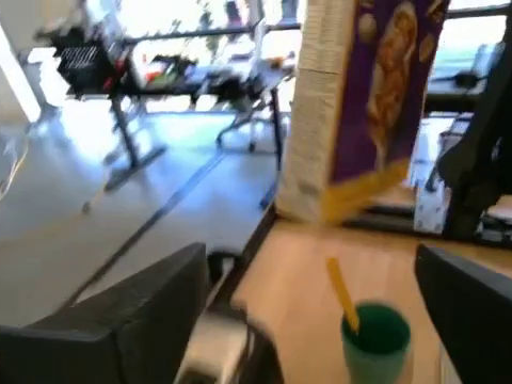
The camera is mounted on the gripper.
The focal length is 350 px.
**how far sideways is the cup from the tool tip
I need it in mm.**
right by 108

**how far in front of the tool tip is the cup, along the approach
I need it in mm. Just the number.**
243

